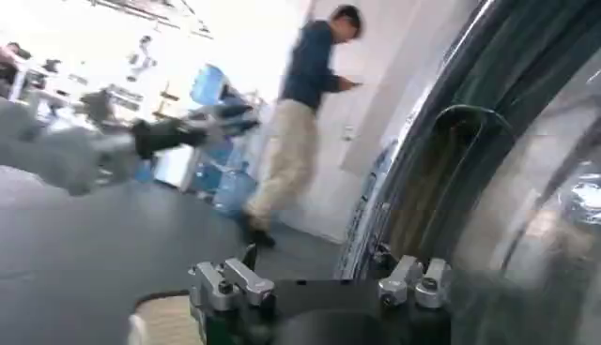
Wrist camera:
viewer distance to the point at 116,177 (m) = 0.47
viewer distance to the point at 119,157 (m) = 0.46
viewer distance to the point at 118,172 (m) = 0.46
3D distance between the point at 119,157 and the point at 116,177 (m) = 0.03
